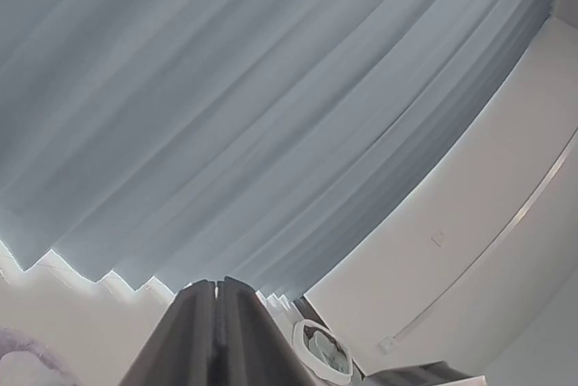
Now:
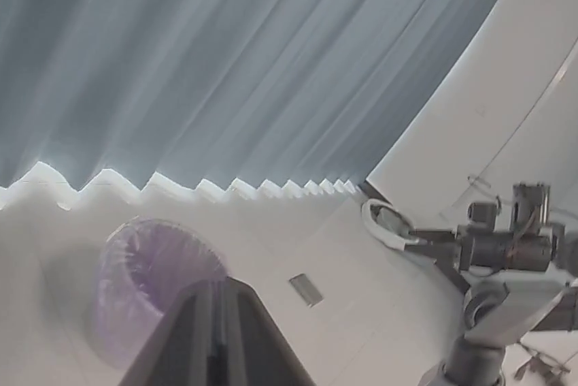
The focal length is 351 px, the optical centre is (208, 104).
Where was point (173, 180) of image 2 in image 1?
[71, 265]
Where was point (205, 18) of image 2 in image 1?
[147, 77]
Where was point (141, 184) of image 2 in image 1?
[28, 262]
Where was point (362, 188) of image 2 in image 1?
[297, 305]
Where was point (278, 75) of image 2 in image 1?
[223, 168]
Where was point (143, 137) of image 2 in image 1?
[41, 205]
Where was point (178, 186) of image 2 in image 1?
[76, 274]
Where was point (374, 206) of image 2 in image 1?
[308, 328]
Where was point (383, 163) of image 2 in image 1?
[324, 282]
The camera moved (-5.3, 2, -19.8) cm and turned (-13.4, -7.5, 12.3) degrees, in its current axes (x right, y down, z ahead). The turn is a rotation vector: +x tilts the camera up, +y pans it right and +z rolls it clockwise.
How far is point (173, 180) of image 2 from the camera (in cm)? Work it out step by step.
Same point in image 1: (71, 265)
Lens distortion: too large to triangulate
Depth by eye ≈ 127.1 cm
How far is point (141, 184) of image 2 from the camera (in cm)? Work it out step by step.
Same point in image 1: (28, 262)
Lens distortion: too large to triangulate
Depth by eye ≈ 110.7 cm
